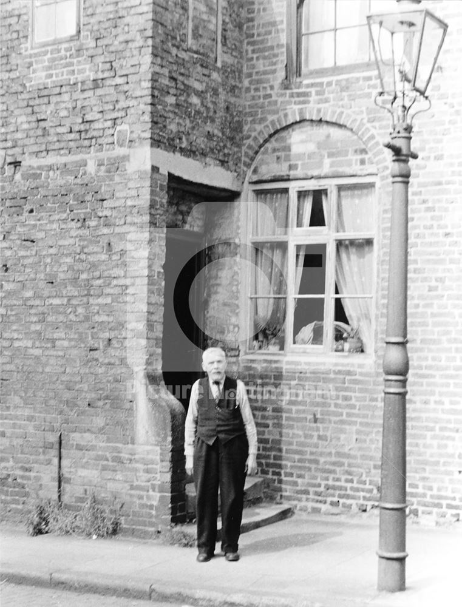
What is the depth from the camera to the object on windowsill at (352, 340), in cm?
1010.2
